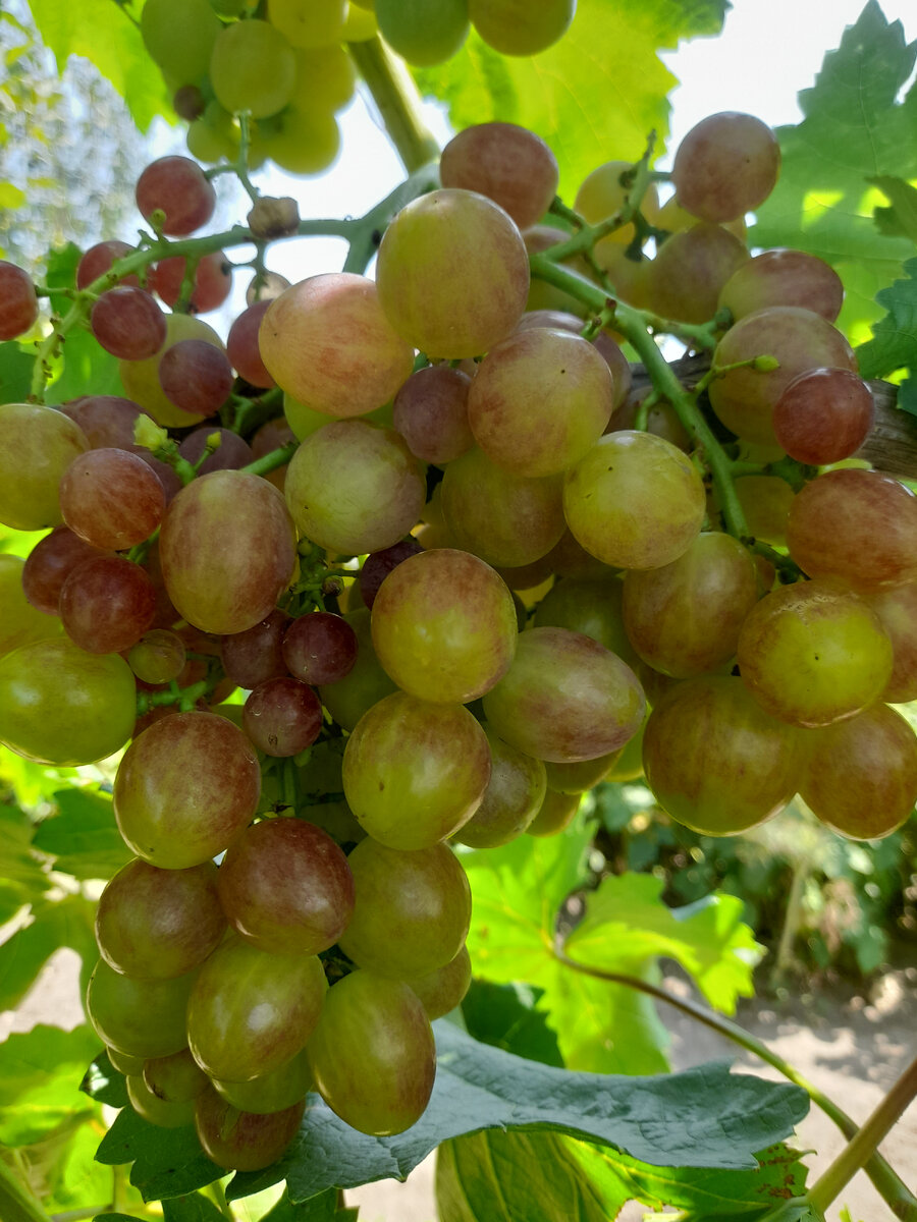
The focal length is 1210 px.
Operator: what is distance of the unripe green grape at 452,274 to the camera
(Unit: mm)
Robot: About 175 mm from the camera.
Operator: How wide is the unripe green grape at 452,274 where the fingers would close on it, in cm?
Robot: roughly 2.2 cm
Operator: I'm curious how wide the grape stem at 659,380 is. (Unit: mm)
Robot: Just about 3 mm.
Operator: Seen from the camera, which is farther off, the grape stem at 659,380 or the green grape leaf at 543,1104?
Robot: The green grape leaf, by depth.
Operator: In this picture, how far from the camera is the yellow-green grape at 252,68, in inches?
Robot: I'd estimate 10.0 in.
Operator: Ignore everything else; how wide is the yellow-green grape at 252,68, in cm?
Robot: Around 2.1 cm across.
